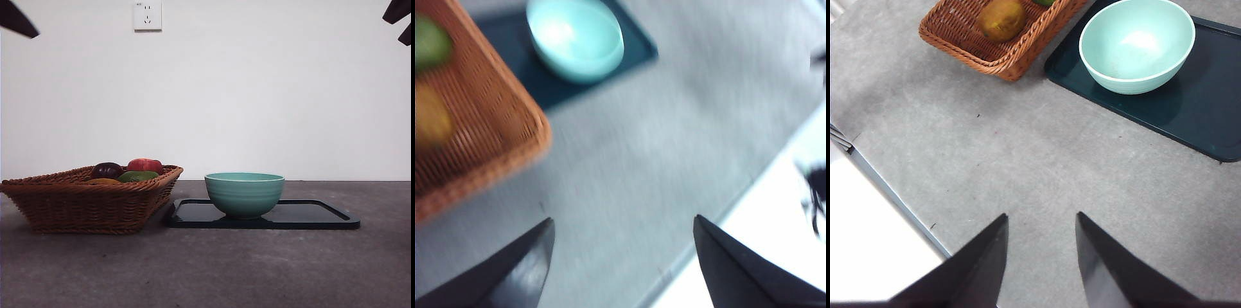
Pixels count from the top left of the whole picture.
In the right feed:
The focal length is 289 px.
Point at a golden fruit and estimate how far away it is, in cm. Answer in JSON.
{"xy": [1001, 18], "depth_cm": 40.5}
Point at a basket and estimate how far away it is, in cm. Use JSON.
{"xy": [1017, 55], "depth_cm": 35.2}
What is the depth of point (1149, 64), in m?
0.359
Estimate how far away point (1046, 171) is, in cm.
34.2
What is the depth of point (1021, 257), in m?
0.309
